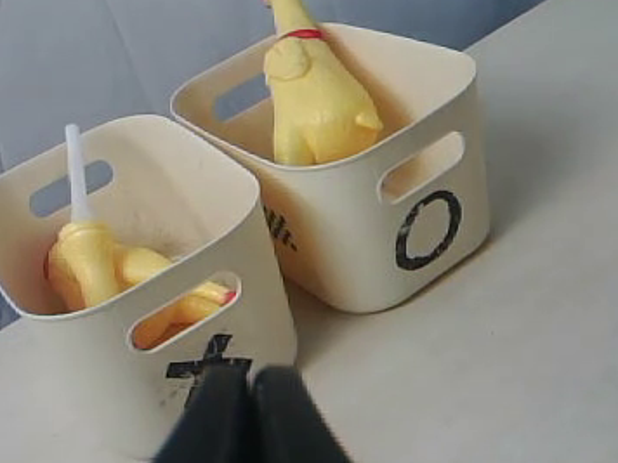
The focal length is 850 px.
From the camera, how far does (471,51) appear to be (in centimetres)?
98.5

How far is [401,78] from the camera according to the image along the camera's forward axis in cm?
72.4

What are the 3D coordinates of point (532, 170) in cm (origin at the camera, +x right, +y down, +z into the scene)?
(19.3, -5.3, 76.1)

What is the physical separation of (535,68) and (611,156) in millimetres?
197

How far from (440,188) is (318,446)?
53.5cm

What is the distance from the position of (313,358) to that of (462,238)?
14.5 centimetres

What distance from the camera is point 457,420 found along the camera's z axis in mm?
556

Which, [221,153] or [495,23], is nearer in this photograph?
[221,153]

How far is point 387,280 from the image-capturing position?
630mm

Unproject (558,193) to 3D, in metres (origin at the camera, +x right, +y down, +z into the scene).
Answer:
(0.204, -0.032, 0.724)

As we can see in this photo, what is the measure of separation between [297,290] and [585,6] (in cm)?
54.4

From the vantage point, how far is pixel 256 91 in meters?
0.815

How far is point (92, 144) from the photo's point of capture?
2.356 feet

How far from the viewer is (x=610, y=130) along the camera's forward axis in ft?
2.565

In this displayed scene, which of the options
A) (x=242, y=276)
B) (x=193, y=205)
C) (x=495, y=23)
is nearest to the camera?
(x=242, y=276)

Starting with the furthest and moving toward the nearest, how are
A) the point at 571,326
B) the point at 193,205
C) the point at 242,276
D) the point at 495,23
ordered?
1. the point at 495,23
2. the point at 193,205
3. the point at 571,326
4. the point at 242,276

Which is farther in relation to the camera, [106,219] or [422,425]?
[106,219]

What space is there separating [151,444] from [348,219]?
0.203 m

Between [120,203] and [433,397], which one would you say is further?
[120,203]

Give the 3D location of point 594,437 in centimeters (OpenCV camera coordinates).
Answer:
(16.6, 12.0, 52.2)

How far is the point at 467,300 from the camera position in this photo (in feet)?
2.114

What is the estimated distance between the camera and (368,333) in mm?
640

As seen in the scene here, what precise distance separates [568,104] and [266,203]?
14.00 inches
